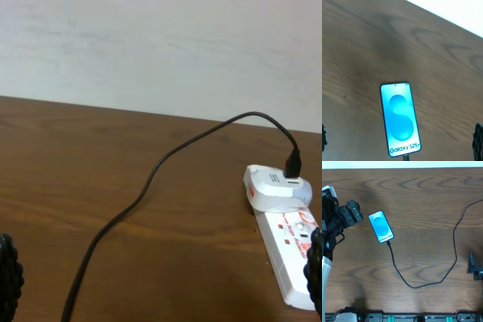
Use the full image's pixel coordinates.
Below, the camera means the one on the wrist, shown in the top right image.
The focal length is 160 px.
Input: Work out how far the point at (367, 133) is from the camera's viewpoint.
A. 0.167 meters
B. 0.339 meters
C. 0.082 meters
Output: B. 0.339 meters
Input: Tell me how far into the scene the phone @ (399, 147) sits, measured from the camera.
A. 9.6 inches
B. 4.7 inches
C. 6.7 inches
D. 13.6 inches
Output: D. 13.6 inches
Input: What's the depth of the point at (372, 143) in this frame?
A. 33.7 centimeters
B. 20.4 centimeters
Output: A. 33.7 centimeters
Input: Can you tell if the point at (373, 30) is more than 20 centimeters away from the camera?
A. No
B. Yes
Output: B. Yes
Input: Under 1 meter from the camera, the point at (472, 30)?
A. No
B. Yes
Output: B. Yes
